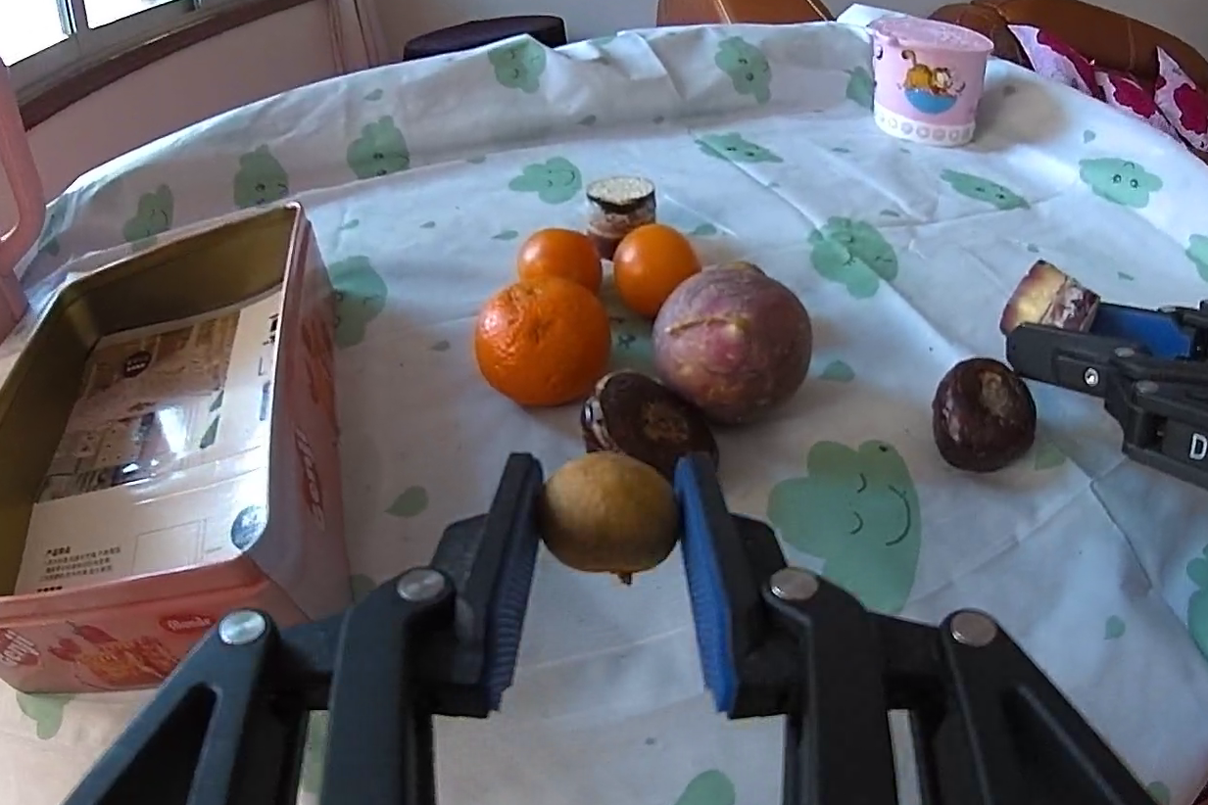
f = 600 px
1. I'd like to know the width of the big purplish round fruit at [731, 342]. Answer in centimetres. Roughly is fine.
5cm
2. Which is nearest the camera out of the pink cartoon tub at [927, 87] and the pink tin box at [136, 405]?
The pink tin box
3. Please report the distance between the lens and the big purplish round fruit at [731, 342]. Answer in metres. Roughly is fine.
0.16m
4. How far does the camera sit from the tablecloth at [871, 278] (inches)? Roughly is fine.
10in
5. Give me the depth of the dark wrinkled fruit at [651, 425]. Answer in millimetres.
160mm
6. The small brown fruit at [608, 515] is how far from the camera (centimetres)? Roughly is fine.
10cm
